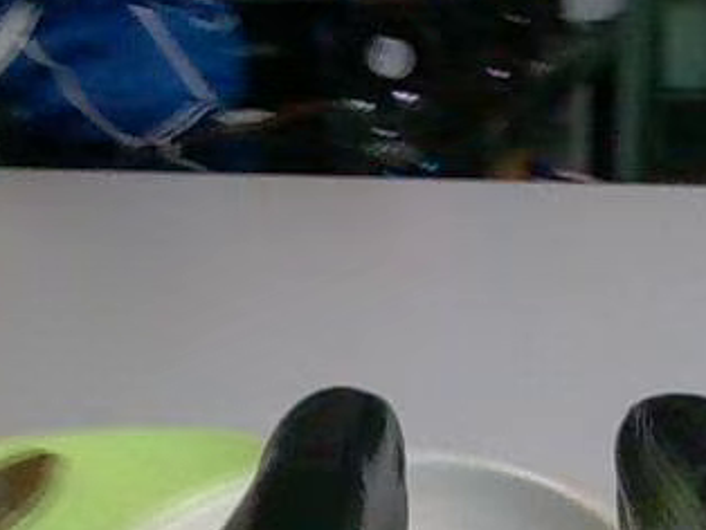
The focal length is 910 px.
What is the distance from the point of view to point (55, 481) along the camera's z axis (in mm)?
364

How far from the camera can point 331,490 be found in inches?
2.94

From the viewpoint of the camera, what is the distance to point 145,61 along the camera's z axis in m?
1.030

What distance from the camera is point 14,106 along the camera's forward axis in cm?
106.7

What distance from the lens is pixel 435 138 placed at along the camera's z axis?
3.214 ft

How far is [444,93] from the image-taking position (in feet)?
3.663

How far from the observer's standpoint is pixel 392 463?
0.093 meters

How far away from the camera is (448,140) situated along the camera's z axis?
0.982 m

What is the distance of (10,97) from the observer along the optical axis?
41.86 inches
